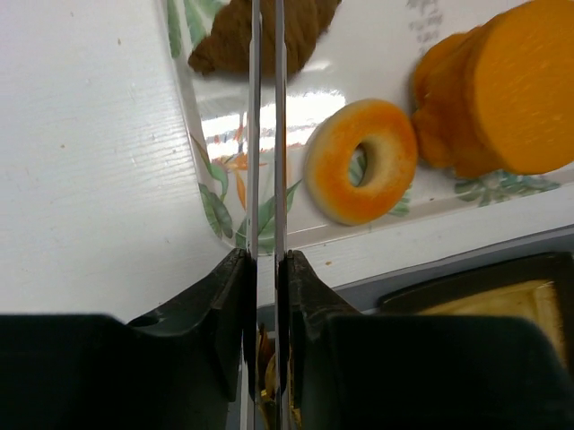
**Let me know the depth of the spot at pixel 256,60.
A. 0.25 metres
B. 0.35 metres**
A

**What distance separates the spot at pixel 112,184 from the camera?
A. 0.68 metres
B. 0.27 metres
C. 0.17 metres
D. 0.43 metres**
B

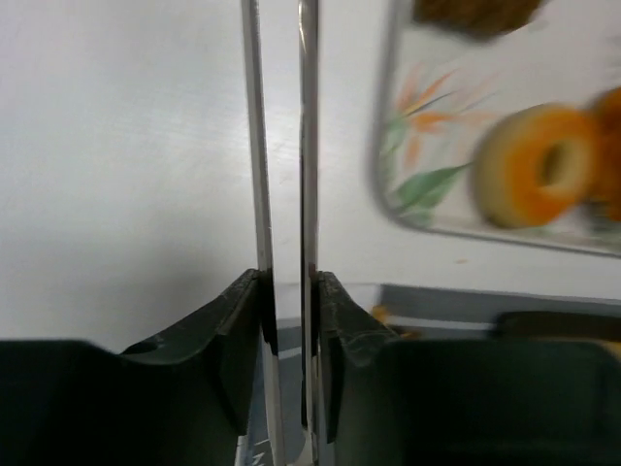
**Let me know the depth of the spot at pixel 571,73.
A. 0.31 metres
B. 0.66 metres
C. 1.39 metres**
A

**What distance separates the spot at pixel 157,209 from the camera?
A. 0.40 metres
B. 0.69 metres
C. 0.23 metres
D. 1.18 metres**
C

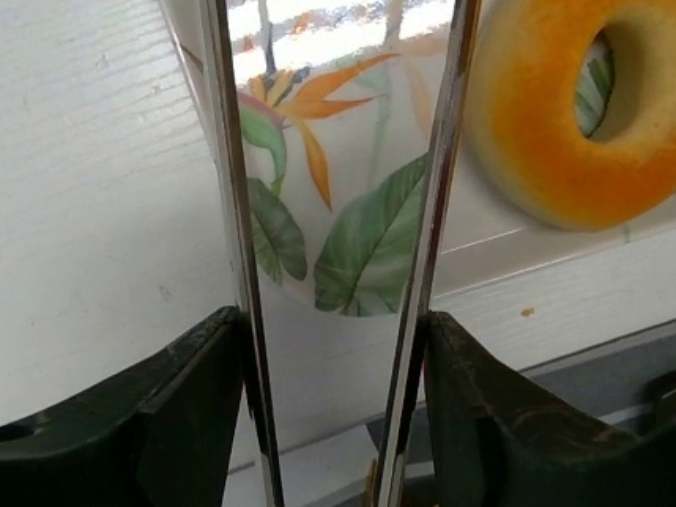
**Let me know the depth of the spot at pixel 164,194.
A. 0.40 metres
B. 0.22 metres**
B

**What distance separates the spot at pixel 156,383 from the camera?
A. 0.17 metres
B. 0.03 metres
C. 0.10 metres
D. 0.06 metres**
C

